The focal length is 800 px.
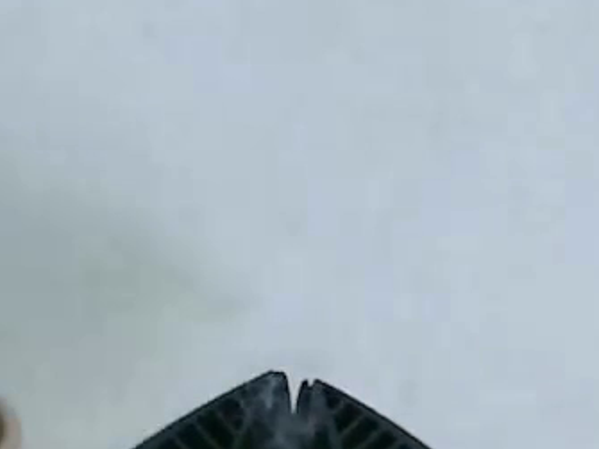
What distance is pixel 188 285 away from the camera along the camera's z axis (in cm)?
17.3

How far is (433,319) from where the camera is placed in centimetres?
18.1

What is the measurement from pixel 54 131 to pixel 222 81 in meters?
0.035

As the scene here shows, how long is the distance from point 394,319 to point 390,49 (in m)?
0.059

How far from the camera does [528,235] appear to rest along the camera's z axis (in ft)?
0.600

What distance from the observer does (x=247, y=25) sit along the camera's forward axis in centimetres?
17.0

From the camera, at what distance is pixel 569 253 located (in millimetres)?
185

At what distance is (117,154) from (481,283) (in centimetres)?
8.5

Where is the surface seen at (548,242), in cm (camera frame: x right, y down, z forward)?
(5.7, 0.4, 18.4)

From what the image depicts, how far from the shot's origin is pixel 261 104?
0.563 feet

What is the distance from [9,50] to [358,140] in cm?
7.3

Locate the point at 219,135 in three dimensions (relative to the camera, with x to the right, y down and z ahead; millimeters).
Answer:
(-17, -19, 171)

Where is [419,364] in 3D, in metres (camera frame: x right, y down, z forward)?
(0.027, 0.032, 0.182)

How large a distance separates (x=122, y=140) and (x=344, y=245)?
0.170ft

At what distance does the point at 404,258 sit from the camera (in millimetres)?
179

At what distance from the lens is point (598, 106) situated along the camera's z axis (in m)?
0.182

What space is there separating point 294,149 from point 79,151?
1.74 inches

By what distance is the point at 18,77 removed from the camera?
0.539ft
